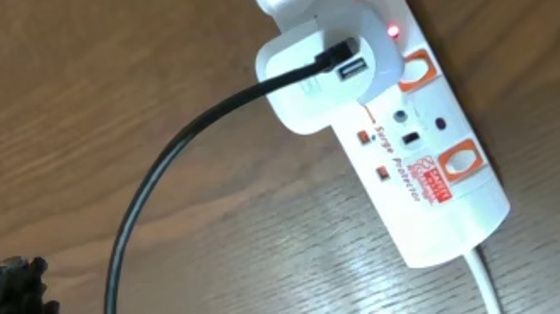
Input: Does the hand's line of travel pass the plugged-in charger at (301, 87) at a distance of 2 centimetres or less?
Output: no
Input: how far r the fingers from the socket at (390, 103)
(Unit: cm)
Output: 20.6 centimetres
Input: In the direction the gripper is pointing, how far off is the plugged-in charger at (301, 87)? (Unit: cm)
Output: 17.1 centimetres
